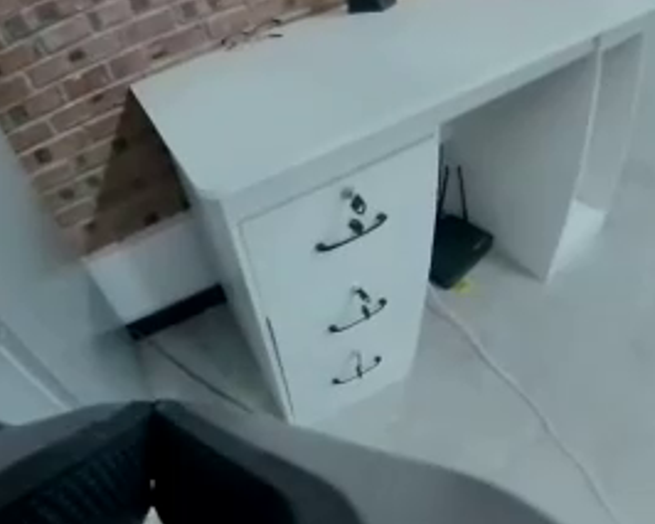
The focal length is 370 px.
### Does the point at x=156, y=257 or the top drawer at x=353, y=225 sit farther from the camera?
It's the point at x=156, y=257.

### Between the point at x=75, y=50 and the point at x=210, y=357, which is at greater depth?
The point at x=210, y=357 lies farther out.

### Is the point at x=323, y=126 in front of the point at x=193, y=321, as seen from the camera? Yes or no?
Yes.

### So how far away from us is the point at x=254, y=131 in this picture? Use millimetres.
It's roughly 415 mm from the lens.

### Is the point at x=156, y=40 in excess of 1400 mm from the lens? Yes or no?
No.

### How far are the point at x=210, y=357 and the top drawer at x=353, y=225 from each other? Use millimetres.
About 714 mm.

